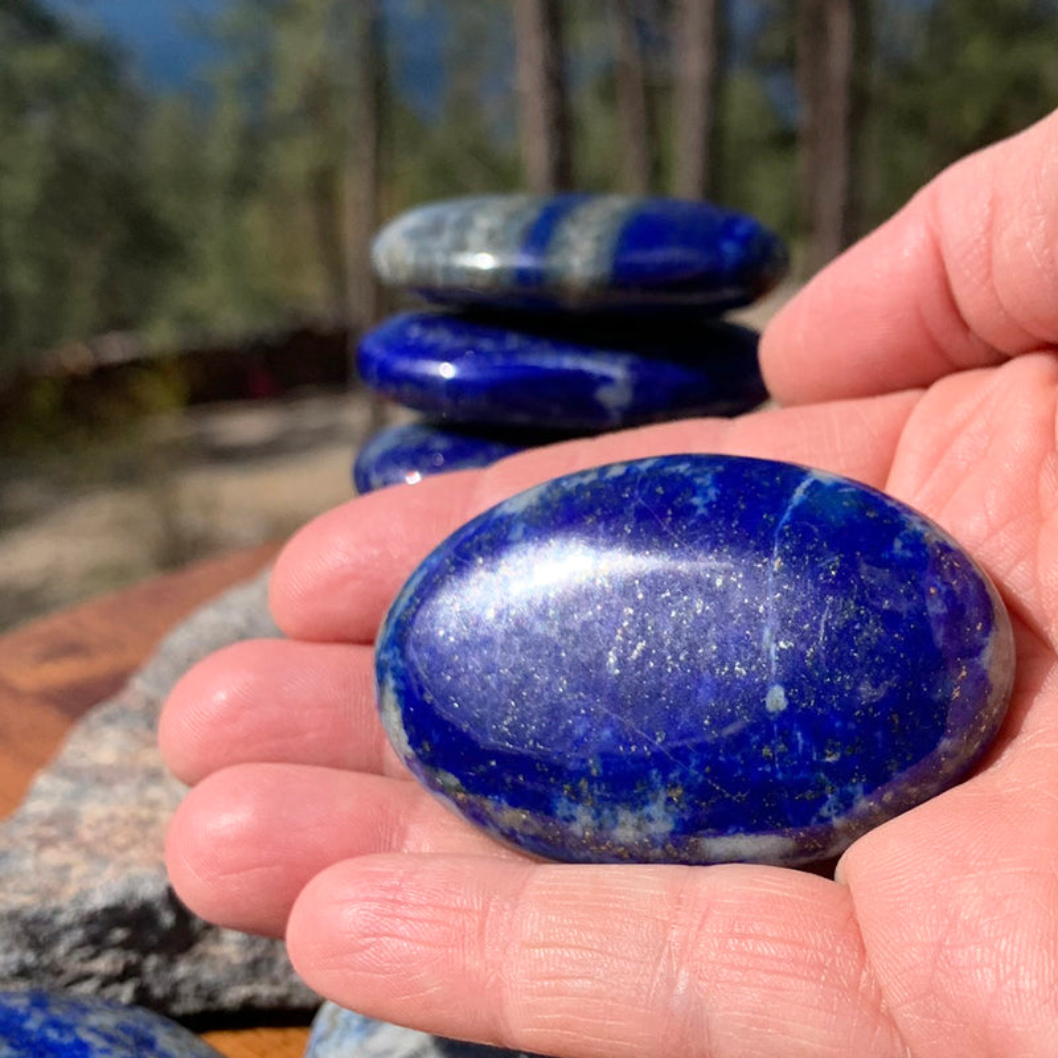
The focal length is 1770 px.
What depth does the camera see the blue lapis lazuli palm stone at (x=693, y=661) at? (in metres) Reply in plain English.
Its depth is about 0.189 m.
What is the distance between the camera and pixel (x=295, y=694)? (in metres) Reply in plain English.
0.217 m from the camera.
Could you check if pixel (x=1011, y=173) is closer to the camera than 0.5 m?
Yep.
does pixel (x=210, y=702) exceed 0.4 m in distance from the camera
Nope.
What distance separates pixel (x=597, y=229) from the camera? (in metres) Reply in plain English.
About 0.271 m.
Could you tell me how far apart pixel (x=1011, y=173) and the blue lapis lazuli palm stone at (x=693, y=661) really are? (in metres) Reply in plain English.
The distance is about 0.085 m.
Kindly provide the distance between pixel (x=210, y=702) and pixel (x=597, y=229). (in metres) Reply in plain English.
Just about 0.100 m.
